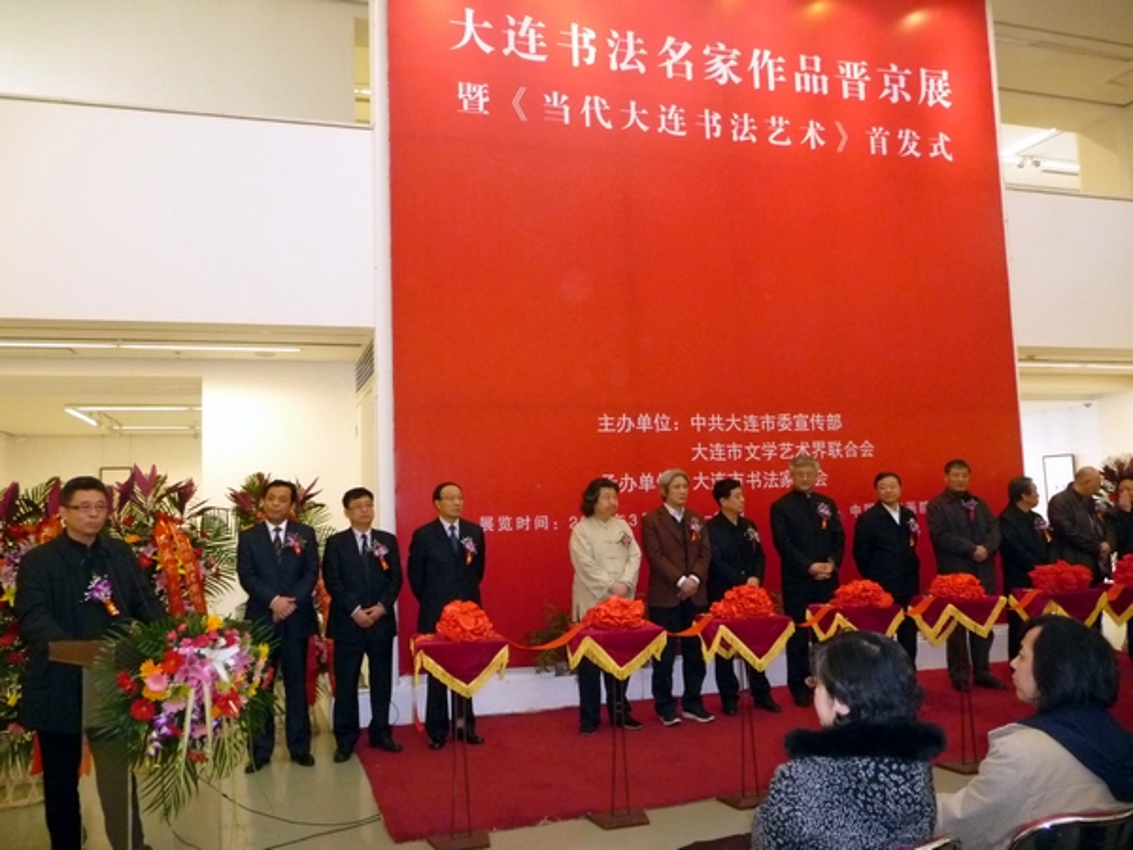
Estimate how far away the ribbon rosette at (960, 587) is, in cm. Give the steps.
Edges: (927, 591), (986, 591)
Real size ≈ 32.7 cm
Size in the image = 986 − 927 = 59 px
Focal length ≈ 920 px
Depth = focal length × real size / size in the image = 920 × 32.7 / 59 = 509.9 cm
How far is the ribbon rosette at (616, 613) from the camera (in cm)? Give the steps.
Edges: (581, 618), (645, 618)
Real size ≈ 31.6 cm
Size in the image = 645 − 581 = 64 px
Depth = focal length × real size / size in the image = 920 × 31.6 / 64 = 454.2 cm
